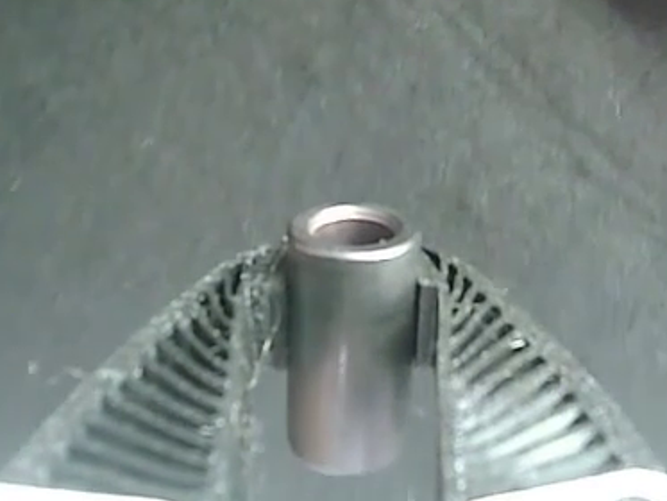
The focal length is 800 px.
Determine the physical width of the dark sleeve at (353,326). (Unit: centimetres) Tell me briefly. The dark sleeve at (353,326) is approximately 2.0 cm in width.
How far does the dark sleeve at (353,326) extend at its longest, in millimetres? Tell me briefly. The longest visible dimension of the dark sleeve at (353,326) is 42 mm.
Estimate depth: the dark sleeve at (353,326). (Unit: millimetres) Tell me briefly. The camera sees the dark sleeve at (353,326) at a depth of 117 mm.
